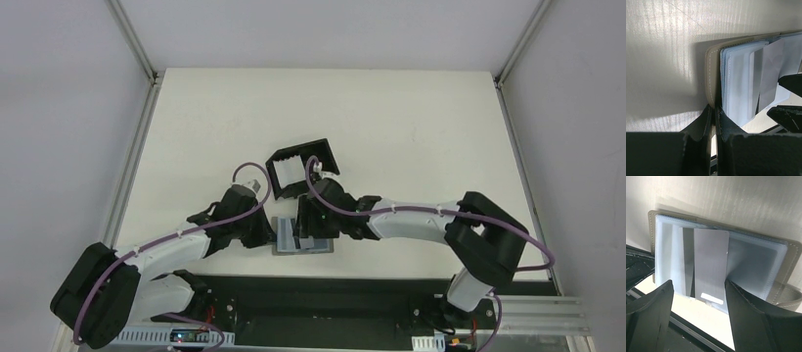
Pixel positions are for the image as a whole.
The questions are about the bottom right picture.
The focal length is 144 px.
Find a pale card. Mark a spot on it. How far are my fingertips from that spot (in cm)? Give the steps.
Where the fingertips would meet: pixel (699, 282), depth ≈ 14.9 cm
Pale card: pixel (709, 267), depth ≈ 16.0 cm
Forward = object depth − fingertip depth = 16.0 − 14.9 = 1.1 cm
Right of the fingertips ≈ 1.1 cm
Down from the fingertips ≈ -1.5 cm
Total distance = √(forward² + right² + down²) = √(1.1² + 1.1² + (-1.5)²) = 2.2 cm
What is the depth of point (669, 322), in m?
0.249
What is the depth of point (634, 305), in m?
0.081
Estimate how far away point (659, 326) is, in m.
0.098
